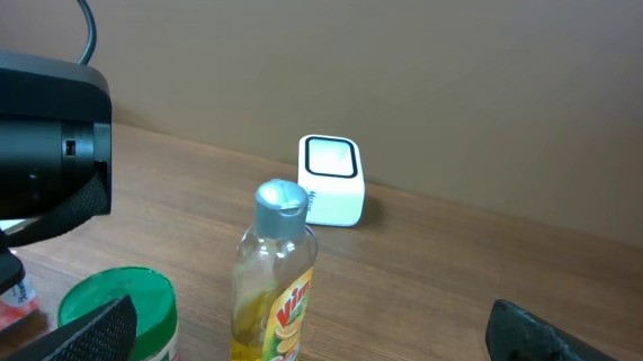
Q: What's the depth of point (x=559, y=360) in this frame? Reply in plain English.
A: The distance between the lens and point (x=559, y=360) is 2.7 inches.
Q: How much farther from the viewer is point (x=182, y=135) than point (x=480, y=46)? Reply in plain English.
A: The extra depth of point (x=182, y=135) over point (x=480, y=46) is 7.8 inches.
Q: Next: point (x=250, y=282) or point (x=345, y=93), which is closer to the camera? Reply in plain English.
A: Of the two, point (x=250, y=282) and point (x=345, y=93), the one nearest the camera is point (x=250, y=282).
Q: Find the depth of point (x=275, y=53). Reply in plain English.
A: The z-distance from the camera to point (x=275, y=53) is 23.4 inches.
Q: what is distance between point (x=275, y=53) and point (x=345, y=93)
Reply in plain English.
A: Straight-line distance, point (x=275, y=53) to point (x=345, y=93): 5.2 inches.
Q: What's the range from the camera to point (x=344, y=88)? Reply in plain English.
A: From the lens, point (x=344, y=88) is about 23.2 inches away.
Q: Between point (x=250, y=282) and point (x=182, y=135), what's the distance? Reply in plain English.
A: The real-world distance between point (x=250, y=282) and point (x=182, y=135) is approximately 22.3 inches.
